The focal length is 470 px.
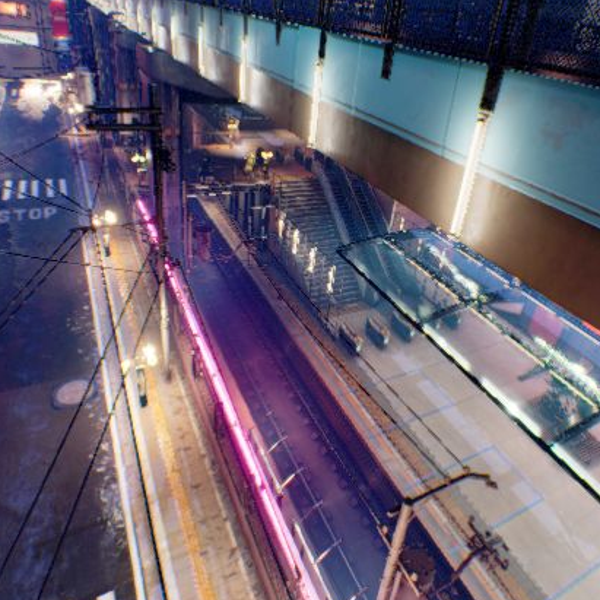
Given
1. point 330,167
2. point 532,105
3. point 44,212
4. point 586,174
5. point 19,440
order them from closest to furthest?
point 586,174, point 532,105, point 19,440, point 44,212, point 330,167

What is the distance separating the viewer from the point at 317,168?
120ft

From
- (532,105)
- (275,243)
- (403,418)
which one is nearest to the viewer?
(532,105)

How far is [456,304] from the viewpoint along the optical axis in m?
21.1

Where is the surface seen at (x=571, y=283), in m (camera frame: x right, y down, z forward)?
(3.30, -0.21, 5.38)

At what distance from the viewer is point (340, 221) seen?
3476 centimetres

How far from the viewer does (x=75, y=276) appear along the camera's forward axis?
2298cm

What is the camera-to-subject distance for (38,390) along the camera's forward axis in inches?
672

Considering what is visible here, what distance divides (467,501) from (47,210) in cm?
2729

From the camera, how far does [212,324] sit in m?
32.3

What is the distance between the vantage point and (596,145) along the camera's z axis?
4.67 m

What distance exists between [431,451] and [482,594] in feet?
20.2

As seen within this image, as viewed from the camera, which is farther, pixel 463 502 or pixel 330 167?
pixel 330 167

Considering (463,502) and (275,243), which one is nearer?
(463,502)

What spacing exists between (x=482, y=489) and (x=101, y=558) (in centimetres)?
1581

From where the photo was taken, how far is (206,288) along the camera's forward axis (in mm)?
35551

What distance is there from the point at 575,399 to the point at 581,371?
5.53m

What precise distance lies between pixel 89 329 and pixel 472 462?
59.2 feet

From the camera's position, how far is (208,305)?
3383 cm

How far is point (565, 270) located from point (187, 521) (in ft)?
38.1

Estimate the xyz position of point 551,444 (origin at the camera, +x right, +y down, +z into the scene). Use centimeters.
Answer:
(822, 461, 1514)

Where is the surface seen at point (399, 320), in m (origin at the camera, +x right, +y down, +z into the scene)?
(6.54, 1.16, 30.09)
